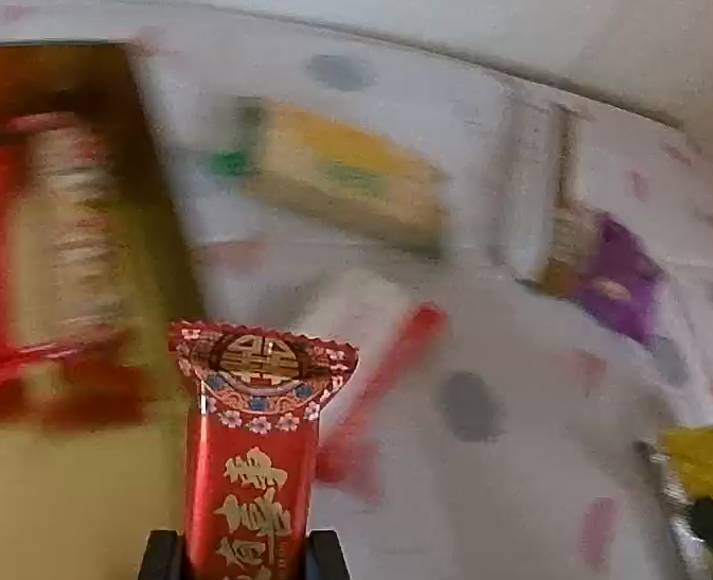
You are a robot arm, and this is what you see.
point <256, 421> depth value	10.5 centimetres.
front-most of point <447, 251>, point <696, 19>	Point <447, 251>.
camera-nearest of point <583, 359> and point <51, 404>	Point <51, 404>.
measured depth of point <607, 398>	30.8 centimetres.
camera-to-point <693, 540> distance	26.2 centimetres.
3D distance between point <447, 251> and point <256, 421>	22.0 centimetres.
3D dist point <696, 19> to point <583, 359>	34.1 centimetres.
